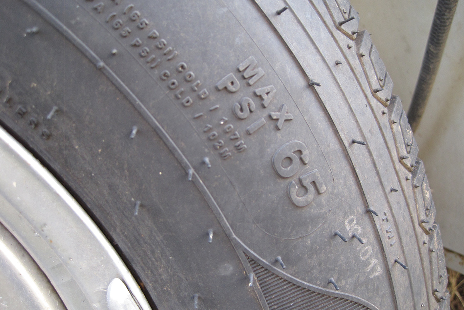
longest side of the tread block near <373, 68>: 0.04 m.
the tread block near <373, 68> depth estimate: 0.23 m.
